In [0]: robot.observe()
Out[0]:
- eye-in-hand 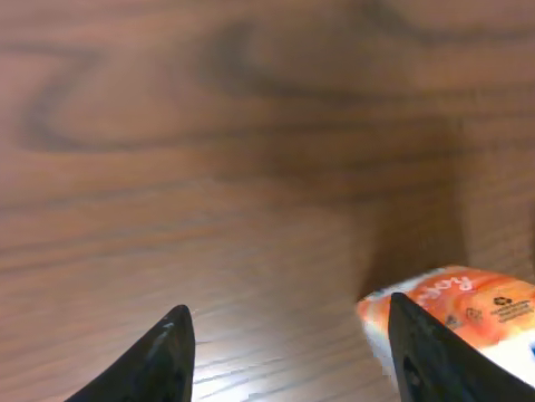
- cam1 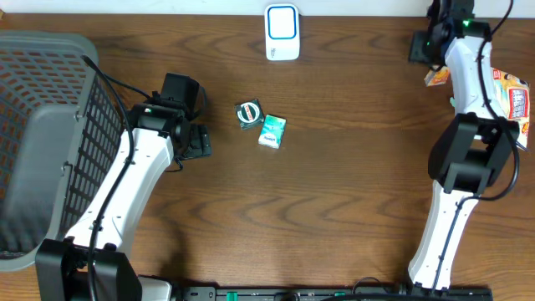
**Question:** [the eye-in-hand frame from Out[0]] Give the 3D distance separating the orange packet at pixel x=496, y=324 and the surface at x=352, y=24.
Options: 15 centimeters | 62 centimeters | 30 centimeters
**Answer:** 15 centimeters

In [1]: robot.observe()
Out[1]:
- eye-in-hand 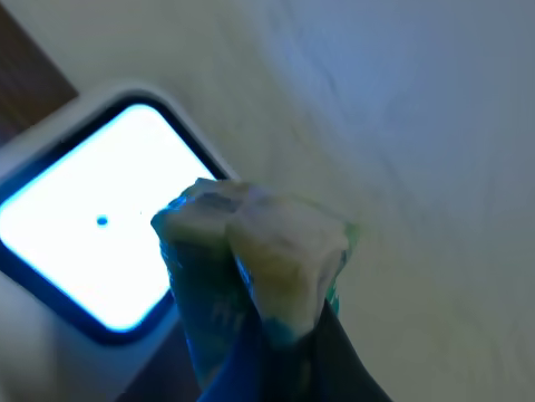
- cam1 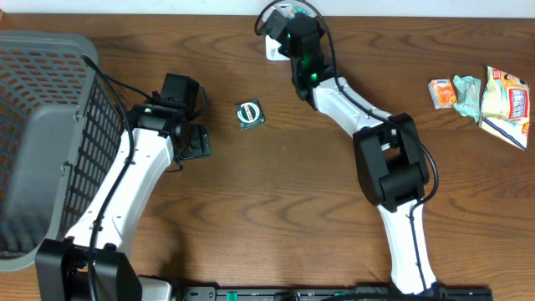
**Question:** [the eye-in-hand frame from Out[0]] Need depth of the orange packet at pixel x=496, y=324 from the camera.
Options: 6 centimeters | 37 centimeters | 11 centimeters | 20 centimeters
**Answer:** 11 centimeters

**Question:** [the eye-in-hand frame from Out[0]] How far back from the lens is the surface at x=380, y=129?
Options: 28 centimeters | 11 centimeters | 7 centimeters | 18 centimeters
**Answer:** 18 centimeters

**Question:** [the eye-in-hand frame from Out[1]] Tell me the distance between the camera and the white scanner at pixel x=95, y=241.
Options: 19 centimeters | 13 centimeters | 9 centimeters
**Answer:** 13 centimeters

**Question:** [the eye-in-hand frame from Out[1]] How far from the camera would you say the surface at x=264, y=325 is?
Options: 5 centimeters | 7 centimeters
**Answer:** 7 centimeters

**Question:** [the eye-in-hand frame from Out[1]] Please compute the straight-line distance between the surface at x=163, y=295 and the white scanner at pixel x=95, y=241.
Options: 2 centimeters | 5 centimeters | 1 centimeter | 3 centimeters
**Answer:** 3 centimeters

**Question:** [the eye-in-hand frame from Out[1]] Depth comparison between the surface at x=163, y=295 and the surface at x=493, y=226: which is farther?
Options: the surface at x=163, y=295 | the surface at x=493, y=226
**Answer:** the surface at x=493, y=226

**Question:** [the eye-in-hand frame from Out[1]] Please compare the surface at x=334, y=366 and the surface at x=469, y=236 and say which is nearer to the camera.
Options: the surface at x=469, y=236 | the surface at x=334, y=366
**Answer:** the surface at x=334, y=366

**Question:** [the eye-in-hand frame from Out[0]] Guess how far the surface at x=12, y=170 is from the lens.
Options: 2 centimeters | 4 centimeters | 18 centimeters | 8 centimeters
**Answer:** 18 centimeters

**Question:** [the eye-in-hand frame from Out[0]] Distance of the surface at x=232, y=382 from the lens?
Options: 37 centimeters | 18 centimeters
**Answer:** 18 centimeters

